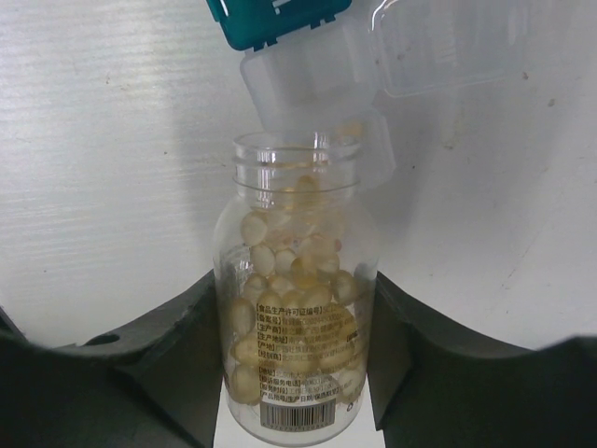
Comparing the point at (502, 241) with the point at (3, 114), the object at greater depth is the point at (502, 241).
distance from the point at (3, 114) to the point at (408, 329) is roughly 17 centimetres
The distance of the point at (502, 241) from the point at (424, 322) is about 11 centimetres.
